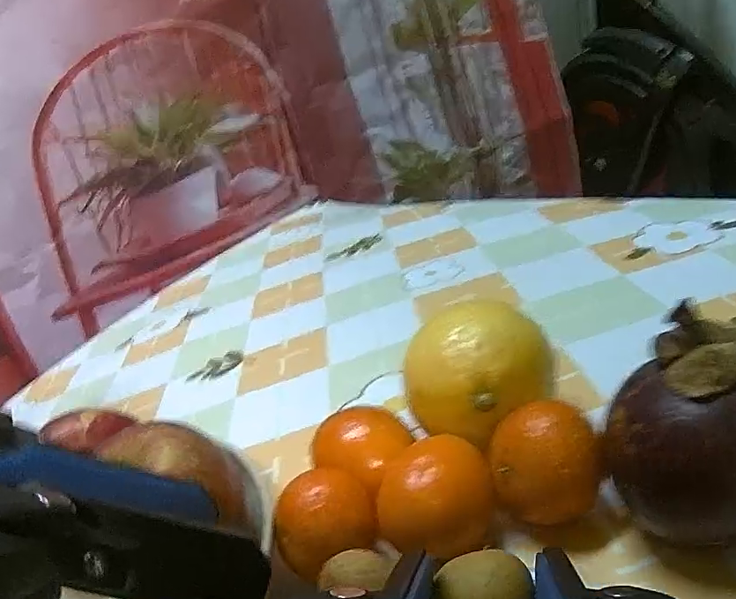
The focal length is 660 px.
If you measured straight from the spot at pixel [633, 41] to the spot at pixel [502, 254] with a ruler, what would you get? 0.879 m
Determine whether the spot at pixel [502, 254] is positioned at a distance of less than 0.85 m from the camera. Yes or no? Yes
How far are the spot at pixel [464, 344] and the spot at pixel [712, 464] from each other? 0.094 m
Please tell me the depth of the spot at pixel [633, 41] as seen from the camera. 1.071 m
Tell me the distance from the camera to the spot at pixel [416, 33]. 1.068 m
